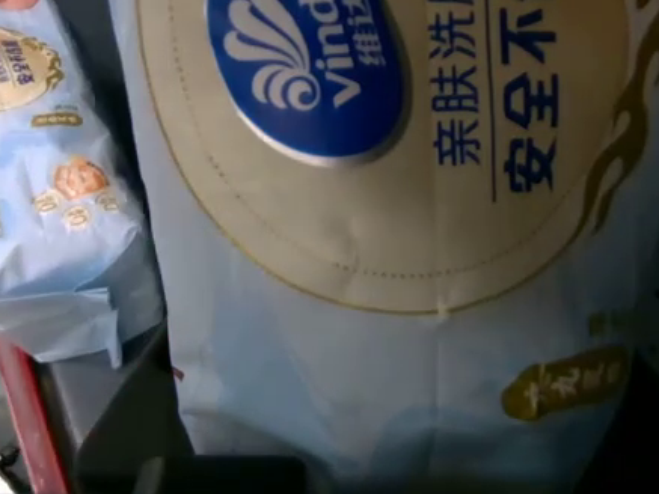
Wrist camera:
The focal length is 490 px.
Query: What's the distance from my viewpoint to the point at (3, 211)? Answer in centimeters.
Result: 19.9
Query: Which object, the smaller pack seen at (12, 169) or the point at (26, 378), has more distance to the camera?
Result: point at (26, 378)
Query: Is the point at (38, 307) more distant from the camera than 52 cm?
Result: no
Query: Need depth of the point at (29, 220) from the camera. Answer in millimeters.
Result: 198
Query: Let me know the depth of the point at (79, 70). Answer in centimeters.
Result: 25.6
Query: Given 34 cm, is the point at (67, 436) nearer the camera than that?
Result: yes
